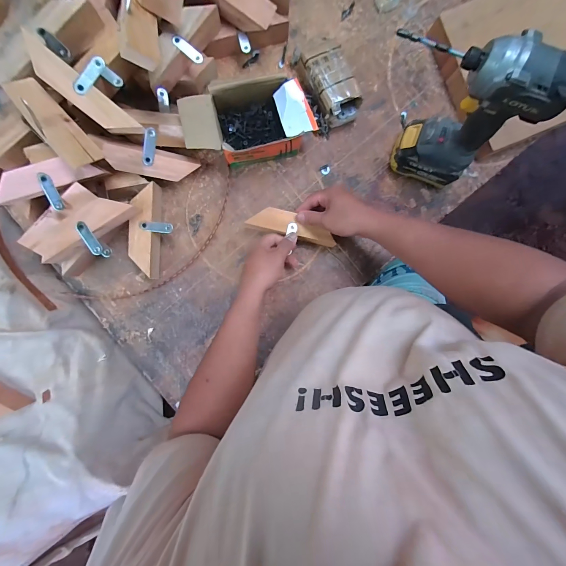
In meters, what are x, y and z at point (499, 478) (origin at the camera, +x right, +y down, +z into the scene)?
(0.107, 0.097, 0.138)

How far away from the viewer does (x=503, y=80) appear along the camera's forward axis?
292 millimetres

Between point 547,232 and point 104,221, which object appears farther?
point 547,232

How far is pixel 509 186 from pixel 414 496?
1.731m

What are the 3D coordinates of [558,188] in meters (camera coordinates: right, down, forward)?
(1.422, -0.488, 1.438)

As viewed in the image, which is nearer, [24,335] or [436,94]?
[24,335]

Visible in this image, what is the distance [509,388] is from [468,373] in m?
0.023

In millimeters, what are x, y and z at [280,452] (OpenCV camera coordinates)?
(-1, 108, 176)

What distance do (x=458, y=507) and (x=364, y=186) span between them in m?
0.479

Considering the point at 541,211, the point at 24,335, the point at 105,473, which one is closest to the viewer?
the point at 105,473

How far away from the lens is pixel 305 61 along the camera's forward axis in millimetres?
478

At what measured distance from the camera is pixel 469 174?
0.521 meters

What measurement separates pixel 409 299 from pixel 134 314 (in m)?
0.452

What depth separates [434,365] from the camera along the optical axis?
200mm

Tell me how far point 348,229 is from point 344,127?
0.233 metres

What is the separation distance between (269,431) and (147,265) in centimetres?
36.9

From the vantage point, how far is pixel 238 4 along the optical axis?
43.1 cm

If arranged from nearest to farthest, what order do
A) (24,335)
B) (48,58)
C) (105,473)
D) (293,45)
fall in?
(48,58), (105,473), (24,335), (293,45)

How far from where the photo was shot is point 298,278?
0.512m

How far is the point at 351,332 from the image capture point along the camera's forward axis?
0.268 metres

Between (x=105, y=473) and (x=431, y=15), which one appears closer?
(x=105, y=473)

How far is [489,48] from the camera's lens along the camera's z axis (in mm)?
294

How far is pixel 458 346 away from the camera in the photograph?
0.685ft
